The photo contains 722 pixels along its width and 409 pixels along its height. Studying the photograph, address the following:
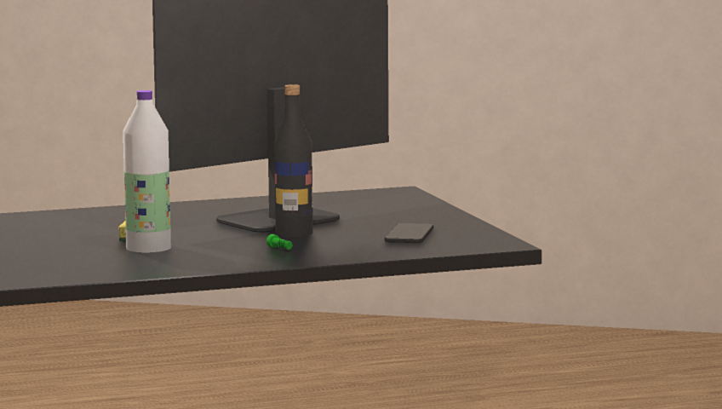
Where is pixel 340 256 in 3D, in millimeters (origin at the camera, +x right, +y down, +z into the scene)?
(-40, 99, 4329)

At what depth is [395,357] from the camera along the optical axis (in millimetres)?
6498

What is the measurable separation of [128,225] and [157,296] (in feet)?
9.276

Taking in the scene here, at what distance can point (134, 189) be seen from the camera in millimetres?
4360

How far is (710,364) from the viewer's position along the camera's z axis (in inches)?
251.63

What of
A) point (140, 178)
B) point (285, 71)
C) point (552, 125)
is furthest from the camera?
point (552, 125)

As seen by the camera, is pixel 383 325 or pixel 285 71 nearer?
pixel 285 71

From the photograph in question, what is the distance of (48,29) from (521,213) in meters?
1.616

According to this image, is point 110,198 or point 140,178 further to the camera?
point 110,198

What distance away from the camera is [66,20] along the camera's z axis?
710.6cm

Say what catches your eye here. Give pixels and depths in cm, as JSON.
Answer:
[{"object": "bolt", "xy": [277, 242], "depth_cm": 438.8}, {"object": "bottle", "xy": [146, 178], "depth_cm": 435.1}]

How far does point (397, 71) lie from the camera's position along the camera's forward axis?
6.860 metres

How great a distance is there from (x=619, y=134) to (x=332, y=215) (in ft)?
7.248

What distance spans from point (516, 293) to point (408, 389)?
33.51 inches

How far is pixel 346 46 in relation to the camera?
473.2 centimetres

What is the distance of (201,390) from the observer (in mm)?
6160

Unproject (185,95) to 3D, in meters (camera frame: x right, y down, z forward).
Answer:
(-0.352, -0.219, 4.492)

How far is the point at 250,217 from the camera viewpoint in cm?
466.7
